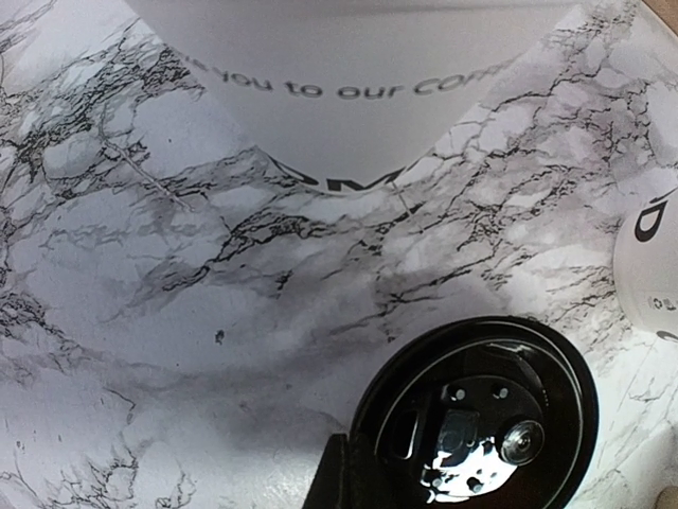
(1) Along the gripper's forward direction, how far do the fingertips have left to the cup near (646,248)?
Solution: 3.6 cm from the fingertips.
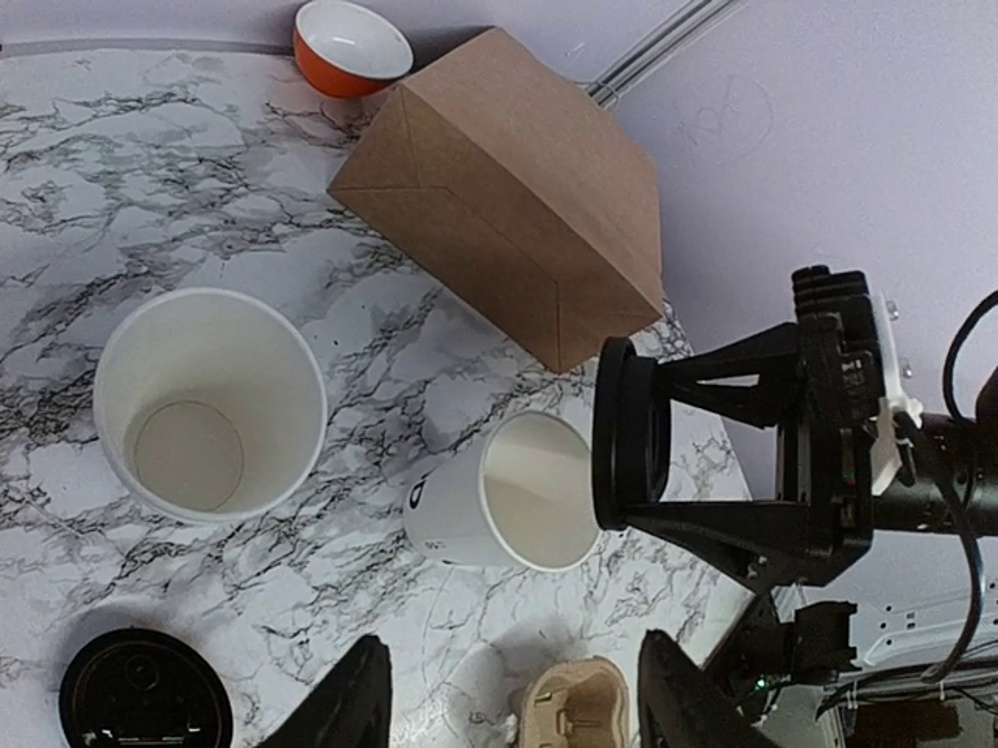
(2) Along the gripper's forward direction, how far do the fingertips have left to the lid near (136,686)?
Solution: 4.7 cm from the fingertips.
